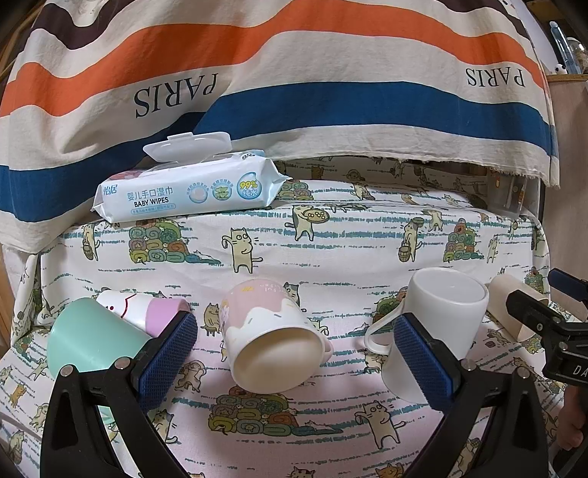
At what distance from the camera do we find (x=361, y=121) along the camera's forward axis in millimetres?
276

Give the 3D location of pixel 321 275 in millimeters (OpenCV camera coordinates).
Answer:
(31, 41, 259)

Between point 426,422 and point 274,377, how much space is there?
0.499 feet

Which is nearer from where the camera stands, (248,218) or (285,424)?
(285,424)

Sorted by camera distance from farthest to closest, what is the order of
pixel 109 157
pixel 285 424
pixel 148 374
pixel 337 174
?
pixel 337 174 > pixel 109 157 > pixel 285 424 > pixel 148 374

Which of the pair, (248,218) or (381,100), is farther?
(381,100)

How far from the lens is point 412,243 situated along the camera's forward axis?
0.262 metres

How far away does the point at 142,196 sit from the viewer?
19.5 cm

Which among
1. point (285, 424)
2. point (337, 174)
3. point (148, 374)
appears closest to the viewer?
point (148, 374)

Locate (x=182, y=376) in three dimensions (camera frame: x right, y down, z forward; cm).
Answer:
(-11.4, 14.0, 18.9)

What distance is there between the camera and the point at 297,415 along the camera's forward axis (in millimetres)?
158

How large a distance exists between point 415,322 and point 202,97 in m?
0.337

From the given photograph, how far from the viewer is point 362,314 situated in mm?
283

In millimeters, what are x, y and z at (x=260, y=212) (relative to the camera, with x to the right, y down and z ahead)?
(-34, -27, 235)

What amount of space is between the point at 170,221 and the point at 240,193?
8.3 centimetres

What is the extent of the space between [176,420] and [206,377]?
2.43 inches

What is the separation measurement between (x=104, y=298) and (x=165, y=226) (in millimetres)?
112

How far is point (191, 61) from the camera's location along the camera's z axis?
8.02 inches

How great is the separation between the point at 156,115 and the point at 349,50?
0.852 feet

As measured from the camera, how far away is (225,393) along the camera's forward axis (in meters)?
0.178

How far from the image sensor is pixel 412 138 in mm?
264

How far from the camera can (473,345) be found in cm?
21.3

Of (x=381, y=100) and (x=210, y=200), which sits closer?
(x=210, y=200)
